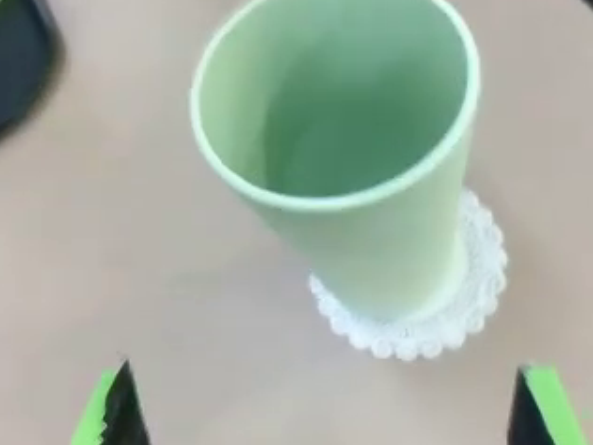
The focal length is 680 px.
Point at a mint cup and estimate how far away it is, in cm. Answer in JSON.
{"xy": [334, 92], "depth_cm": 26.4}
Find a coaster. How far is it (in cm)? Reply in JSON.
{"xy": [443, 329], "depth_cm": 31.8}
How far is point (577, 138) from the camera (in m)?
0.345
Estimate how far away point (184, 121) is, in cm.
40.1
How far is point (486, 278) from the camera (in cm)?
32.3
